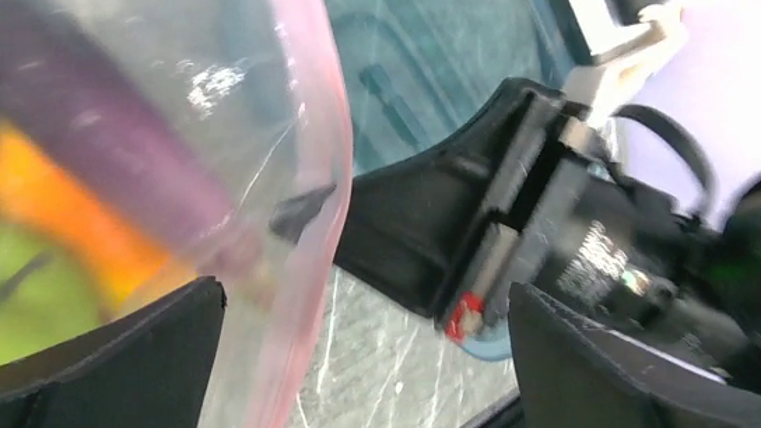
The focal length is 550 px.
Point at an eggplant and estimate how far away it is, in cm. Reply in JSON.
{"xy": [23, 49], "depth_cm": 27.4}
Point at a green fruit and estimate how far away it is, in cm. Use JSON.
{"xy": [17, 297], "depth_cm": 27.8}
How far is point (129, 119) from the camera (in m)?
0.309
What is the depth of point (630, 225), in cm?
20.7
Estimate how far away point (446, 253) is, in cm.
21.9
